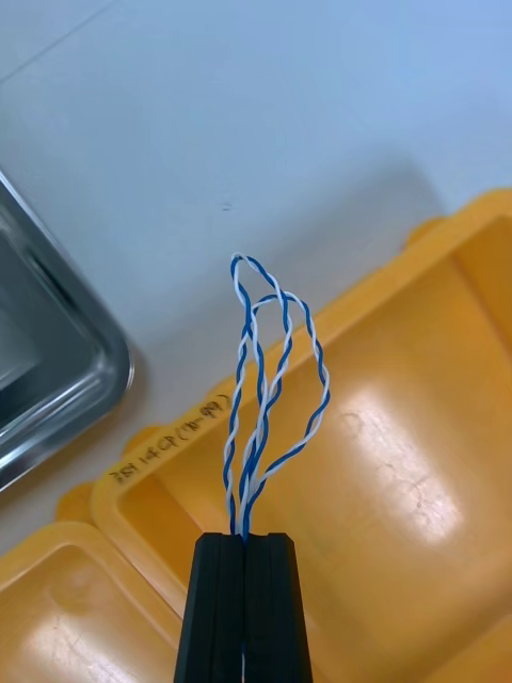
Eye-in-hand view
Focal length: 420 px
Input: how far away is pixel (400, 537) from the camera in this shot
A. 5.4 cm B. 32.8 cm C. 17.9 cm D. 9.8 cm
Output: B.
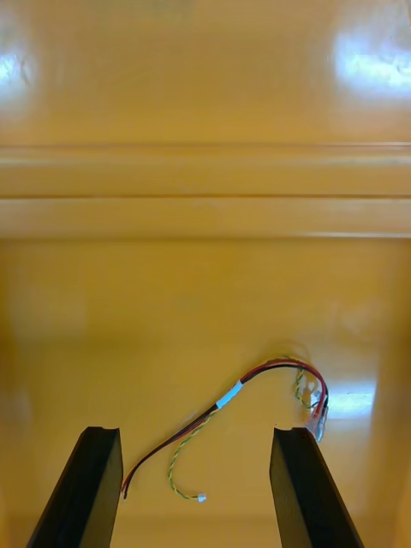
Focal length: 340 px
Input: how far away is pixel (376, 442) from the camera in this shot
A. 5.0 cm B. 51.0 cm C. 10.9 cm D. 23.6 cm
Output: D.
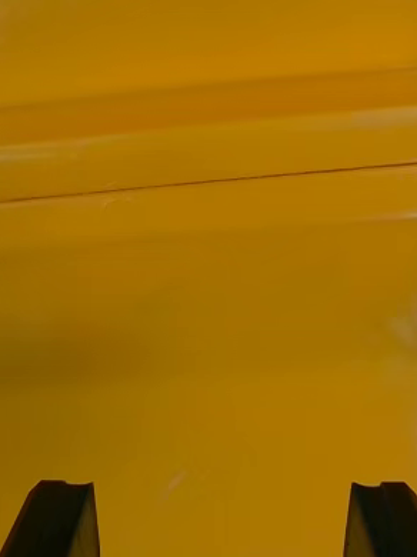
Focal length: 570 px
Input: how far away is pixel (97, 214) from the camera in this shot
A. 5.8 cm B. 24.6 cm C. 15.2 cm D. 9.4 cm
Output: C.
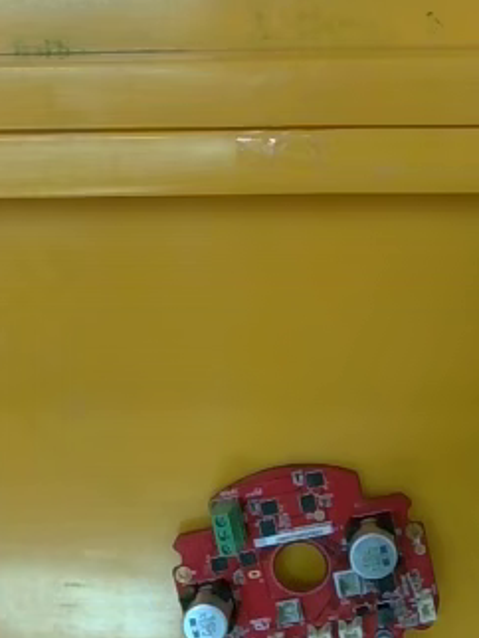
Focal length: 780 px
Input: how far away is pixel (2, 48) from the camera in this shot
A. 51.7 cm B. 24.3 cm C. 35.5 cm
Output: B.
